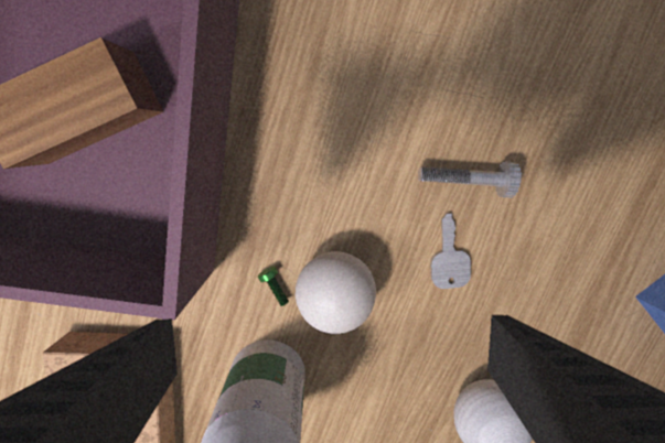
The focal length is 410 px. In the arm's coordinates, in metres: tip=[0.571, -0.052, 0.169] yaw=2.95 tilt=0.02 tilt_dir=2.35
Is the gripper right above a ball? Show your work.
Ball: pixel (335, 292)
Going straight down, the gripper lands at: (327, 241)
Error right in the picture ≈ 0.003 m
Error up in the picture ≈ -0.015 m
Picture right, in the arm's axes = (cos(yaw), sin(yaw)) = (cos(2.95), sin(2.95)) = (-0.982, 0.190)
Picture up, in the arm's axes = (-sin(yaw), cos(yaw)) = (-0.190, -0.982)
Move = error right * picture right + error up * picture up = 0.003 * (-0.982, 0.190) + (-0.015) * (-0.190, -0.982) = (0.000, 0.015) m
Goal = tip + move = (0.571, -0.052) + (0.000, 0.015) = (0.571, -0.037) m
Length of the move = sqrt(0.000^2 + 0.015^2) = 0.015 m
Lined up (within 0.02 m)? 0.015 < 0.02, so yes
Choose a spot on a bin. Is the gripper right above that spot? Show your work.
Bin: pixel (120, 180)
Going straight down, the gripper lands at: (327, 241)
Error right in the picture ≈ -0.111 m
Error up in the picture ≈ 0.038 m
Picture right, in the arm's axes = (cos(yaw), sin(yaw)) = (cos(2.95), sin(2.95)) = (-0.982, 0.190)
Picture up, in the arm's axes = (-sin(yaw), cos(yaw)) = (-0.190, -0.982)
Move = error right * picture right + error up * picture up = -0.111 * (-0.982, 0.190) + 0.038 * (-0.190, -0.982) = (0.102, -0.058) m
Goal = tip + move = (0.571, -0.052) + (0.102, -0.058) = (0.673, -0.110) m
Length of the move = sqrt(0.102^2 + (-0.058)^2) = 0.117 m
Lined up (within 0.02 m)? 0.117 >= 0.02, so no
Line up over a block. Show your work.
Block: pixel (65, 105)
Going straight down, the gripper lands at: (327, 241)
Error right in the picture ≈ -0.116 m
Error up in the picture ≈ 0.074 m
Picture right, in the arm's axes = (cos(yaw), sin(yaw)) = (cos(2.95), sin(2.95)) = (-0.982, 0.190)
Picture up, in the arm's axes = (-sin(yaw), cos(yaw)) = (-0.190, -0.982)
Move = error right * picture right + error up * picture up = -0.116 * (-0.982, 0.190) + 0.074 * (-0.190, -0.982) = (0.100, -0.095) m
Goal = tip + move = (0.571, -0.052) + (0.100, -0.095) = (0.671, -0.147) m
Length of the move = sqrt(0.100^2 + (-0.095)^2) = 0.138 m
Already lined up (within 0.02 m)? 0.138 >= 0.02, so no
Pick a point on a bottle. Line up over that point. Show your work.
Bottle: pixel (255, 422)
Going straight down, the gripper lands at: (327, 241)
Error right in the picture ≈ -0.033 m
Error up in the picture ≈ -0.060 m
Picture right, in the arm's axes = (cos(yaw), sin(yaw)) = (cos(2.95), sin(2.95)) = (-0.982, 0.190)
Picture up, in the arm's axes = (-sin(yaw), cos(yaw)) = (-0.190, -0.982)
Move = error right * picture right + error up * picture up = -0.033 * (-0.982, 0.190) + (-0.060) * (-0.190, -0.982) = (0.044, 0.053) m
Goal = tip + move = (0.571, -0.052) + (0.044, 0.053) = (0.615, 0.001) m
Length of the move = sqrt(0.044^2 + 0.053^2) = 0.069 m
Already lined up (within 0.02 m)? 0.069 >= 0.02, so no
